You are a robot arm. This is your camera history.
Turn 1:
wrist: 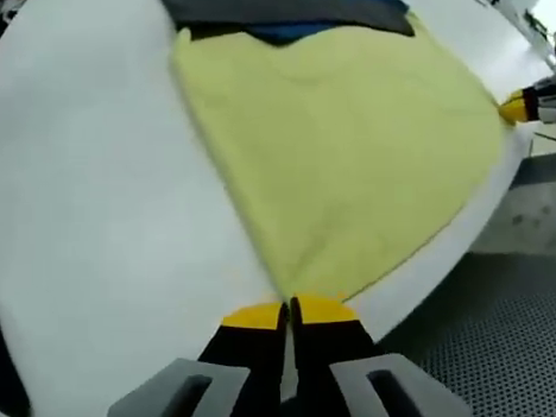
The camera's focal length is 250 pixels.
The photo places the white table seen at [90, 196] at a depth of 13.0 cm.
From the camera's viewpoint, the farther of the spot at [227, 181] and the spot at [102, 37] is the spot at [102, 37].
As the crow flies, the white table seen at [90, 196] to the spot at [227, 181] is 9.3 cm.
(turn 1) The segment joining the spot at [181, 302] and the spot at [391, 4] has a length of 45.3 cm.
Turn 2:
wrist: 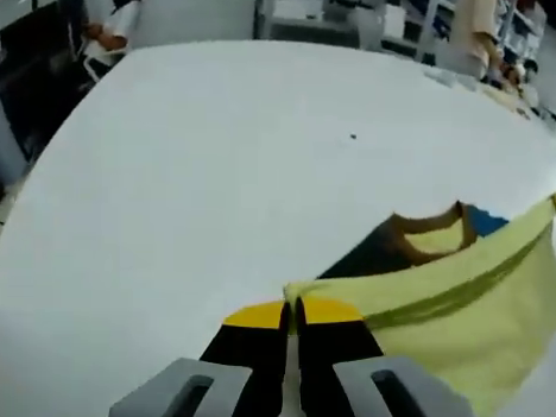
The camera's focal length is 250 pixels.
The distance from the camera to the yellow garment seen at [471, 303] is 15.5 cm.
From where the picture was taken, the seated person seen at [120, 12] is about 96.2 cm away.
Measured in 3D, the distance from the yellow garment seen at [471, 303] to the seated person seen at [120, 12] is 187.9 cm.
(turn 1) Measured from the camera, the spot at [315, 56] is 19.1 cm away.
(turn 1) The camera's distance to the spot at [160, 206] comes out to 13.6 cm.
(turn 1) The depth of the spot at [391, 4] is 26.6 cm.
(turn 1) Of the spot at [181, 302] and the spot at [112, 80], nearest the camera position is the spot at [181, 302].
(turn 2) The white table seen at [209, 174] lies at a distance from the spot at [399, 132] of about 30.6 cm.
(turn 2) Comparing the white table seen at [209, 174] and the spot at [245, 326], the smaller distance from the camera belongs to the spot at [245, 326].
